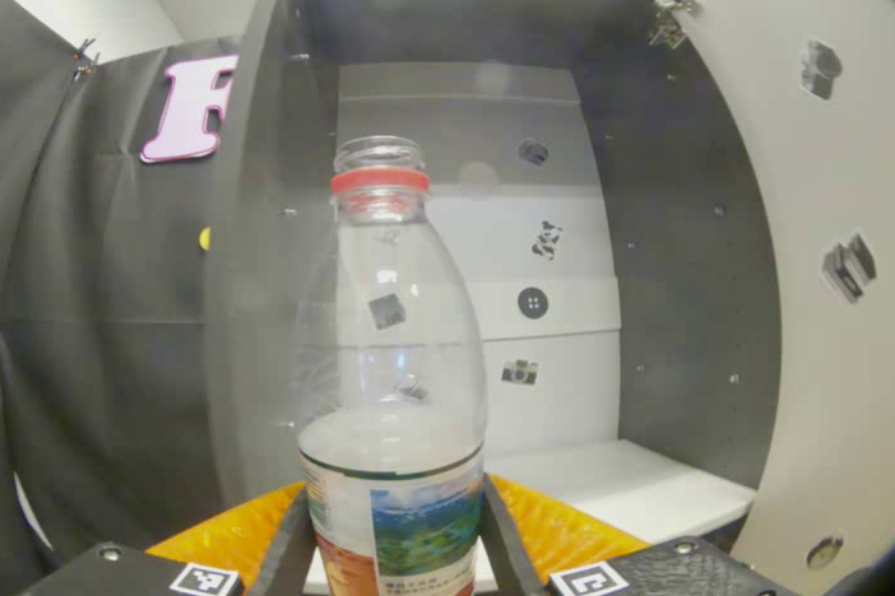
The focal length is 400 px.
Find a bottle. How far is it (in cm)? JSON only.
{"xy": [385, 334], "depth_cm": 10.0}
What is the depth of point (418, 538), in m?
0.091
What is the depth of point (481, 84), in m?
0.563
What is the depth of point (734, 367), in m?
0.255
